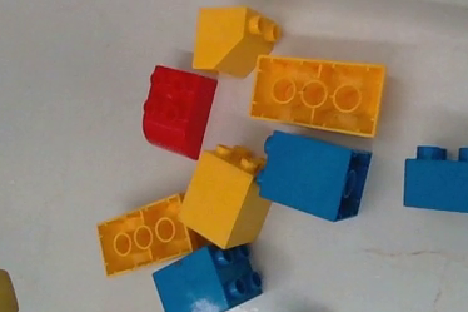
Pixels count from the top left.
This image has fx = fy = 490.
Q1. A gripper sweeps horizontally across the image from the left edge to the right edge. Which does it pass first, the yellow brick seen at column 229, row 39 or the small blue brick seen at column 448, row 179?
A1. the yellow brick

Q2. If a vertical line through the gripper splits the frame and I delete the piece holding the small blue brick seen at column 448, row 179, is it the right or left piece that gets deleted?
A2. right

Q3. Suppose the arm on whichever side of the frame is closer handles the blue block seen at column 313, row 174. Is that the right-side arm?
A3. yes

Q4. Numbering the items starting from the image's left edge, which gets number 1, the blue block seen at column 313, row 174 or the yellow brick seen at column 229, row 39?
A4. the yellow brick

